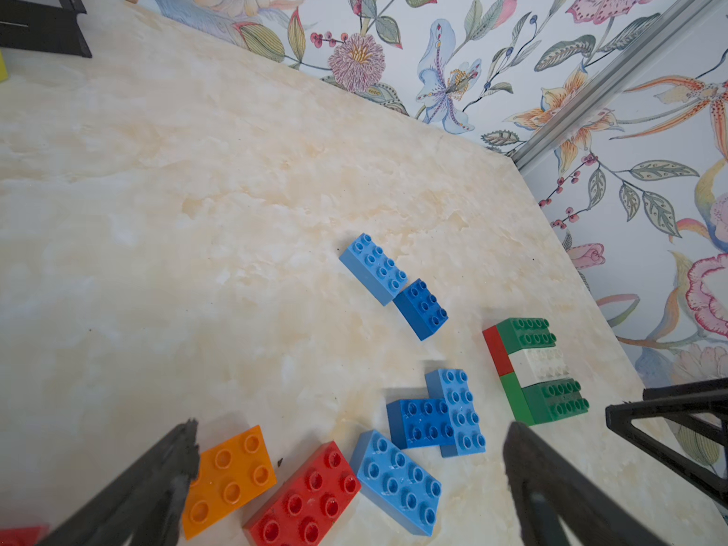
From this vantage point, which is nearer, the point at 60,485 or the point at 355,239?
the point at 60,485

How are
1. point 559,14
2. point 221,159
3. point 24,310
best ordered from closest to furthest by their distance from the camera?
point 24,310
point 221,159
point 559,14

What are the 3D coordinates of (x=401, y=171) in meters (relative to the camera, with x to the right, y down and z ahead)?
(0.052, -0.135, 0.445)

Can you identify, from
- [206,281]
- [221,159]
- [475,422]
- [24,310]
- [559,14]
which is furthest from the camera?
[559,14]

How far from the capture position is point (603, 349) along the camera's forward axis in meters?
0.487

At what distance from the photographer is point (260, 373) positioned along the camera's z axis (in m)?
0.219

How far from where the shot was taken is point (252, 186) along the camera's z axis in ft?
0.961

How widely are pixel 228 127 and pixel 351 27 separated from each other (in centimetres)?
25.0

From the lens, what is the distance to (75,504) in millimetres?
147

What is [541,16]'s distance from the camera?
19.26 inches

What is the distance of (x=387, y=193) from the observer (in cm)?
40.0

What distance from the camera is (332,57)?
0.459m

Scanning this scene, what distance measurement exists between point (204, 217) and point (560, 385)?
359mm

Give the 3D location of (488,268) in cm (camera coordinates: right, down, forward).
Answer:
(16.8, -0.7, 43.6)

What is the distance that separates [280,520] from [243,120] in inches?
13.00

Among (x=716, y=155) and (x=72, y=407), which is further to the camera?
(x=716, y=155)

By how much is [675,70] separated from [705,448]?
1.869 ft

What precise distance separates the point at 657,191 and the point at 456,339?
19.84 inches

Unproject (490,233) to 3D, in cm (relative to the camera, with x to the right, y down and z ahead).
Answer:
(19.1, -5.7, 48.7)

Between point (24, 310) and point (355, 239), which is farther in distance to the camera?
point (355, 239)

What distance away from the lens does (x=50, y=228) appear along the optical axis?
0.193 metres

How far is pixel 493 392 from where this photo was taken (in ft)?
1.070

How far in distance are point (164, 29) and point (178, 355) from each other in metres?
0.346
